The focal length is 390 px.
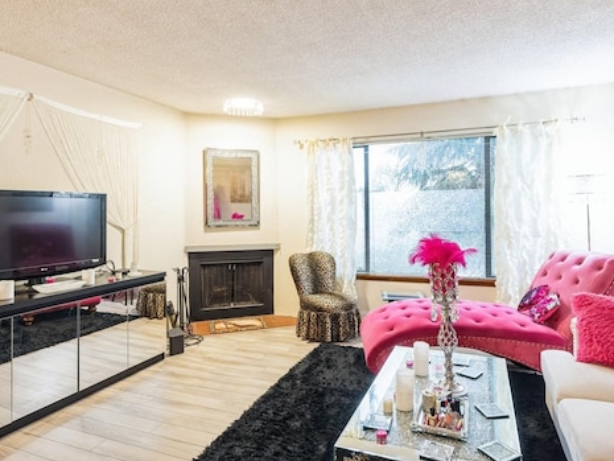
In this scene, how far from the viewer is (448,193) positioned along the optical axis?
174 inches

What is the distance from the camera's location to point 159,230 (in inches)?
170

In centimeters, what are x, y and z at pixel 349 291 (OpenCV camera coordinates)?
(50, 70, 456)

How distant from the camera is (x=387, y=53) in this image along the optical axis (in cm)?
287

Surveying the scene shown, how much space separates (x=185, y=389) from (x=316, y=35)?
2723 mm

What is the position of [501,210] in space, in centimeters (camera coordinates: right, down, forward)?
(201, -21, 399)

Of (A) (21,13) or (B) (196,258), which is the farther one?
(B) (196,258)

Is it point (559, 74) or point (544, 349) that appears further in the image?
point (559, 74)

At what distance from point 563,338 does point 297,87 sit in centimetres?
299

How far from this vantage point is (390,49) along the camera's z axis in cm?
279

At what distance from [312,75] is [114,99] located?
1.95 metres

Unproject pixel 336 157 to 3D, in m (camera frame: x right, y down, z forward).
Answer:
(0.35, -0.88, 4.65)

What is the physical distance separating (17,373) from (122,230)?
1.66 m

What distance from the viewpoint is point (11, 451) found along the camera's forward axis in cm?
225

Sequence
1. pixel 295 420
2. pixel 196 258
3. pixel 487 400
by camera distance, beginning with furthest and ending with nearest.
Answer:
1. pixel 196 258
2. pixel 295 420
3. pixel 487 400

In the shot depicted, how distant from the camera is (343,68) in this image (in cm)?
316

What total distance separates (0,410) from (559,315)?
3.77 metres

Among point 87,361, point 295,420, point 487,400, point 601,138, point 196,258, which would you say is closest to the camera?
point 487,400

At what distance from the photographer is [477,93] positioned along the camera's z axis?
392 centimetres

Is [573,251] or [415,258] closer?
[415,258]

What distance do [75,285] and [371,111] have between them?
350cm

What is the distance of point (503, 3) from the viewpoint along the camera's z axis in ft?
7.09

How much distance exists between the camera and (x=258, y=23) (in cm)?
238
